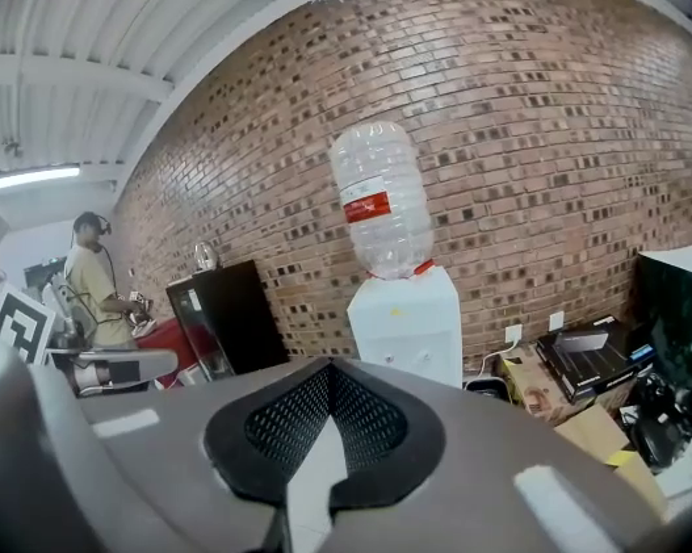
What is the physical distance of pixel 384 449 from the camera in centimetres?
6.4

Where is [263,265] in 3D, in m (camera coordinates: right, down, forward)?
(-0.486, -0.060, 1.108)

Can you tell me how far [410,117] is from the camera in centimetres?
66.9

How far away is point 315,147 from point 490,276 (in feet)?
3.22

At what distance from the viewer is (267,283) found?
1.14m

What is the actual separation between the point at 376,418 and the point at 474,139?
0.96m

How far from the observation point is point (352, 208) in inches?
20.22

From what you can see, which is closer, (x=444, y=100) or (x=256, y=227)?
(x=444, y=100)

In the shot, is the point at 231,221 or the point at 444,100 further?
the point at 231,221

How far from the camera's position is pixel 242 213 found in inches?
41.28

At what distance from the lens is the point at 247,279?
3.373 feet

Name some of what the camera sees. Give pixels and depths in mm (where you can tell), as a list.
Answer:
- person (84, 283)
- dispenser (410, 319): 499 mm

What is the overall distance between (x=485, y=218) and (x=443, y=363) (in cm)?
59.9

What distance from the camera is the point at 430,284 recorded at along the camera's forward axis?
0.51 metres

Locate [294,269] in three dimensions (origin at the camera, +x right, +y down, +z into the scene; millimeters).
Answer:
(-277, -35, 1050)

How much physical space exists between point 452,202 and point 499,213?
207 millimetres

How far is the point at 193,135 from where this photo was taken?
99.8 cm

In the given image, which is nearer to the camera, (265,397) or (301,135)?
(265,397)
